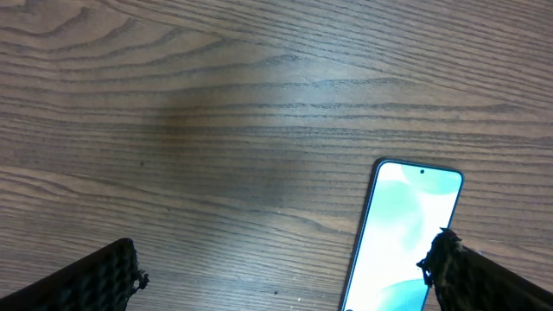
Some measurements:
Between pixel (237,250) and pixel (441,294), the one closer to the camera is pixel (441,294).
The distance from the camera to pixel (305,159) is 224 millimeters.
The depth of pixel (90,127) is 206 millimeters.
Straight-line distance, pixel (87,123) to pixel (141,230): 92 millimeters.
